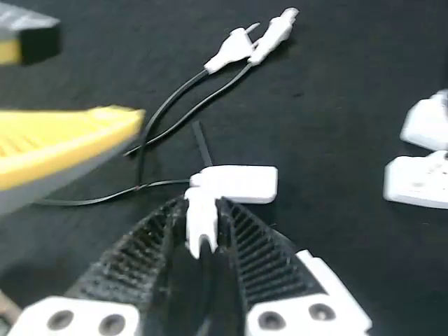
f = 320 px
Of the two, point (219, 116) and the small white plastic plug seen at (201, 224), the farther is point (219, 116).
As the crow flies, point (188, 166) to the small white plastic plug seen at (201, 224) is 5.1 inches.
Checking point (259, 34) against point (23, 321), the farther from the camera turns out to be point (259, 34).
Of point (358, 275) and point (435, 51), the one nearer the lens is point (358, 275).
Point (188, 166) lies at roughly 9.7 inches from the camera.
